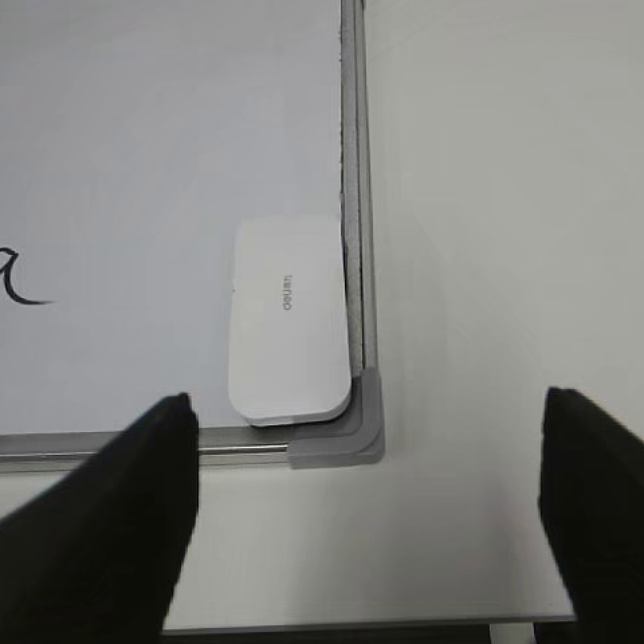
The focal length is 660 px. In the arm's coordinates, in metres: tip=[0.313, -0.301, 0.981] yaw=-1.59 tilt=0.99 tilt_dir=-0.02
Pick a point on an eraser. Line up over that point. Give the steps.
Eraser: pixel (289, 322)
Spot straight below the gripper: (365, 587)
Gap right in the image ≈ -0.034 m
Gap up in the image ≈ 0.112 m
Image right, in the arm's axes = (cos(yaw), sin(yaw)) = (cos(-1.59), sin(-1.59)) = (-0.019, -1.000)
Image up, in the arm's axes = (-sin(yaw), cos(yaw)) = (1.000, -0.019)
Move = gap right * image right + gap up * image up = -0.034 * (-0.019, -1.000) + 0.112 * (1.000, -0.019) = (0.113, 0.032) m
Target = tip + move = (0.313, -0.301) + (0.113, 0.032) = (0.426, -0.269) m
Distance to move = sqrt(0.113^2 + 0.032^2) = 0.117 m
Lined up before the move (within 0.02 m)? 0.117 >= 0.02, so no
